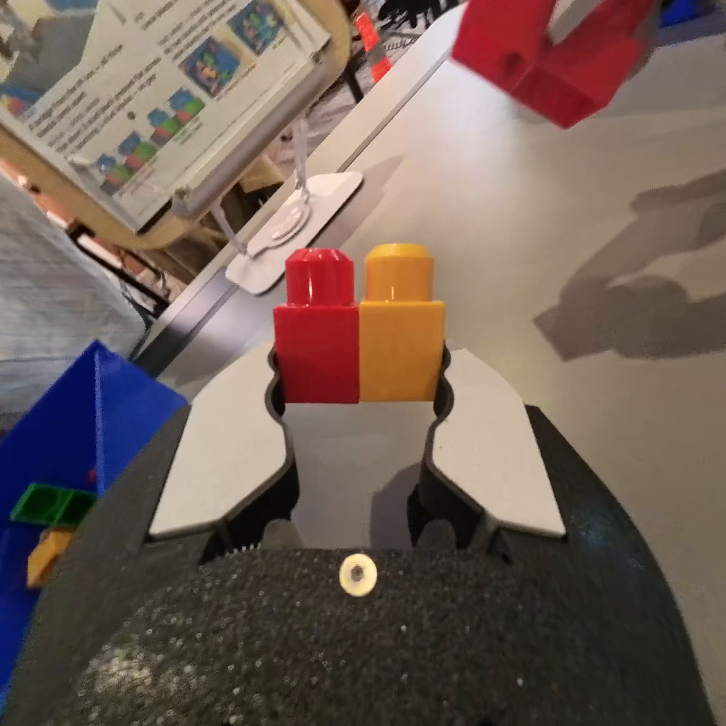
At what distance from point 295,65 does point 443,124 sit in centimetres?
18.7

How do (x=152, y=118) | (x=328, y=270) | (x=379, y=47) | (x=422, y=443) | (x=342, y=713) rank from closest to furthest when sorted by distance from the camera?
(x=342, y=713), (x=328, y=270), (x=422, y=443), (x=152, y=118), (x=379, y=47)

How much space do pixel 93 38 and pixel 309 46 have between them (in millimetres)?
190

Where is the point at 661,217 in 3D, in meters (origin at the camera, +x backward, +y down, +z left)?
(-0.184, -0.088, -0.180)

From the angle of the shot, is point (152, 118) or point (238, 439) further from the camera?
point (152, 118)

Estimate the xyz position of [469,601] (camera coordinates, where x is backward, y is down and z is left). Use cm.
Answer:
(-4.6, 3.6, -1.6)

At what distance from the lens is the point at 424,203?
319 mm

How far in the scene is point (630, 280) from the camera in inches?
6.86

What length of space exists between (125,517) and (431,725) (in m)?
0.062

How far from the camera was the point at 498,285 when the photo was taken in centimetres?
21.9

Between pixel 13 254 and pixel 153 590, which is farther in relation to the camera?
pixel 13 254

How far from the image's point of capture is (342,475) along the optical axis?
0.206m

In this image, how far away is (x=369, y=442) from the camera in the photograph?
0.682ft

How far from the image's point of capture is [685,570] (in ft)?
0.368

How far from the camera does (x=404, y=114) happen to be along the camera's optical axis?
470 mm

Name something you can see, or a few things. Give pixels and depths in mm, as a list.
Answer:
- green block (43,508): 294 mm
- red single block (316,345): 113 mm
- instruction sheet (157,98): 282 mm
- orange block (45,554): 278 mm
- yellow single block (401,345): 112 mm
- white base plate (314,212): 443 mm

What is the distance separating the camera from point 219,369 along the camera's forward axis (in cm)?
35.9

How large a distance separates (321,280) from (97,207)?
12.03 inches
